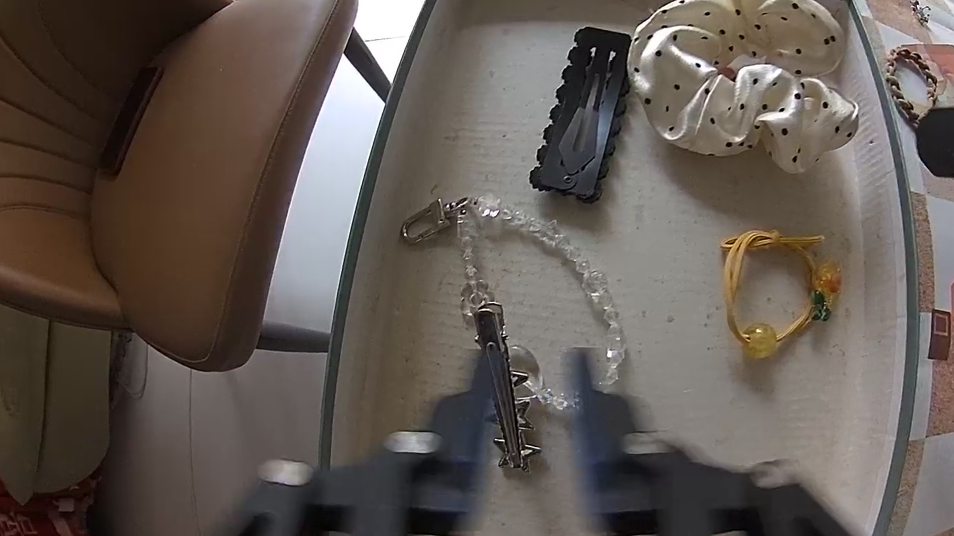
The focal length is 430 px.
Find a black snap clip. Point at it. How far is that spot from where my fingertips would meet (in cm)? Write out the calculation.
Where the fingertips would meet: pixel (533, 363), depth ≈ 13.1 cm
Black snap clip: pixel (585, 113), depth ≈ 16.5 cm
Forward = object depth − fingertip depth = 16.5 − 13.1 = 3.4 cm
Right of the fingertips ≈ 2.1 cm
Down from the fingertips ≈ -9.1 cm
Distance = √(forward² + right² + down²) = √(3.4² + 2.1² + (-9.1)²) = 9.9 cm
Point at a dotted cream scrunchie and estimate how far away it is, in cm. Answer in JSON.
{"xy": [737, 85], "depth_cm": 14.2}
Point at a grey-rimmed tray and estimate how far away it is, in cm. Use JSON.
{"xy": [364, 223], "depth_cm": 13.8}
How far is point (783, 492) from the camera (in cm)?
6.0
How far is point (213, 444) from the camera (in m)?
0.71
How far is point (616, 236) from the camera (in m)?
0.16
